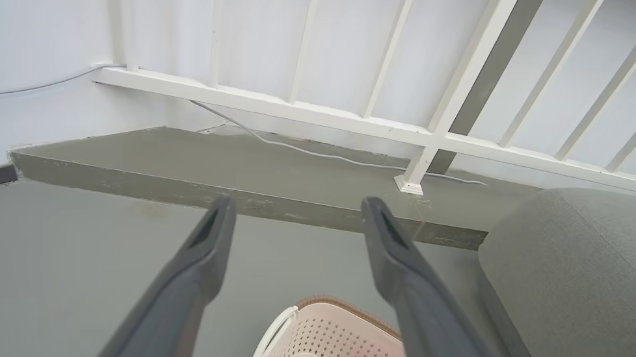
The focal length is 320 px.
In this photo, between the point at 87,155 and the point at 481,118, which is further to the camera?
the point at 481,118

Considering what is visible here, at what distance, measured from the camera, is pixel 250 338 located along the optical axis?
1.815ft

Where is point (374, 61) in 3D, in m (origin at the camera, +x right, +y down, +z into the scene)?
(0.170, -0.357, 1.005)

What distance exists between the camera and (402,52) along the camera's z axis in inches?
38.95

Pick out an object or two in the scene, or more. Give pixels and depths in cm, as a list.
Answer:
- laundry basket (321, 342): 53.0 cm

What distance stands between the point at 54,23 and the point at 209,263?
31.34 inches

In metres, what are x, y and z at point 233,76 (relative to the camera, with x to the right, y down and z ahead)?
(-0.262, -0.320, 0.982)

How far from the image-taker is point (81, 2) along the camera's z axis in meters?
0.609

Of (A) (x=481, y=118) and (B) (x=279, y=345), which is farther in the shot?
(A) (x=481, y=118)

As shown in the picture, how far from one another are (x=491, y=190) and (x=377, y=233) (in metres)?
1.165

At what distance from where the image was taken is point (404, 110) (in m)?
1.103

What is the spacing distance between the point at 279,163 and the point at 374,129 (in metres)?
0.275

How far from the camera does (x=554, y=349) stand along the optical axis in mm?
520

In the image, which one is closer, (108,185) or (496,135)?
(108,185)

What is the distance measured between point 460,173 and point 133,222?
3.410 ft

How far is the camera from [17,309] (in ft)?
1.546

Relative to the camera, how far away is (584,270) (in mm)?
512

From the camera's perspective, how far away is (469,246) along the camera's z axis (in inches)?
36.31
